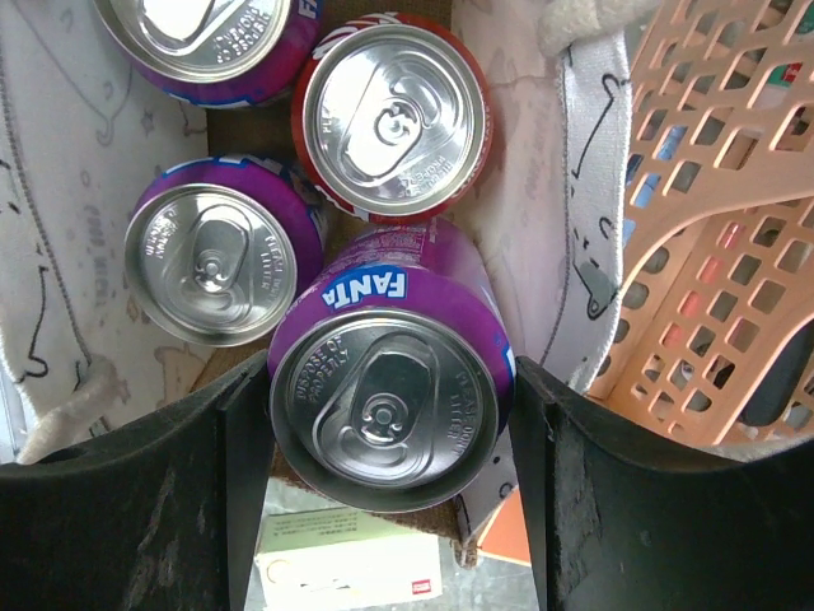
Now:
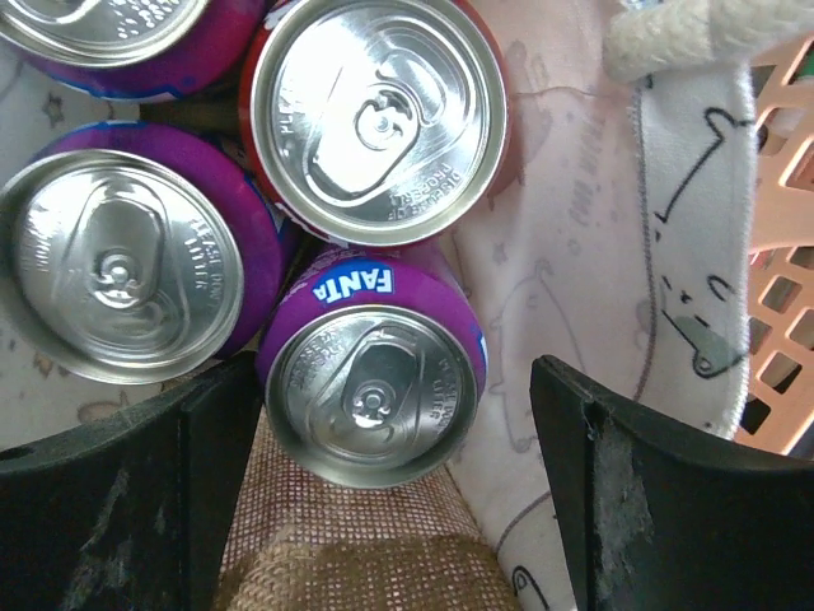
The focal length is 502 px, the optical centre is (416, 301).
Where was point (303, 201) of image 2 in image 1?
[336, 183]
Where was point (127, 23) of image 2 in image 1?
[223, 53]
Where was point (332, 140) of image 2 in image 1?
[358, 138]
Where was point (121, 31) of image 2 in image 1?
[219, 58]
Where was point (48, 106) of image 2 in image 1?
[144, 120]
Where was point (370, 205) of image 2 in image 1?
[386, 185]
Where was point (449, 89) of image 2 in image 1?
[443, 101]
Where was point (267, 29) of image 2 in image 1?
[315, 59]
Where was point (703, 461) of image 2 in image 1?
on the gripper
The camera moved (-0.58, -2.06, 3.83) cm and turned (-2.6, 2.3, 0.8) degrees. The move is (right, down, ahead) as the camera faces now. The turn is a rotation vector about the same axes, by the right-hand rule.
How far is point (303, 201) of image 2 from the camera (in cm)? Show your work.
In image 1: (336, 183)
Lens distortion: small
Corrected for the turn = (336, 183) rotated by (2.6, -2.3, -0.8) degrees = (312, 159)
Disparity in y = 159 − 201 = -42 px
Pixels from centre = 159 − 301 = -142 px
Depth = (focal length × move down − pixels from centre × move ahead) / disparity = (502 × (-2.06) − (-142) × 3.83) / (-42) = (-1034.12 − (-543.86)) / (-42) = -490.26 / (-42) = 11.7 cm
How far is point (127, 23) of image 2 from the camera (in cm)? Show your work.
In image 1: (223, 53)
Lens distortion: small
Corrected for the turn = (223, 53) rotated by (2.6, -2.3, -0.8) degrees = (191, 22)
Disparity in x = 191 − 127 = 64 px
Pixels from centre = 191 − 416 = -225 px
Depth = (focal length × move right − pixels from centre × move ahead) / disparity = (502 × (-0.58) − (-225) × 3.83) / 64 = (-291.16 − (-861.75)) / 64 = 570.59 / 64 = 8.9 cm
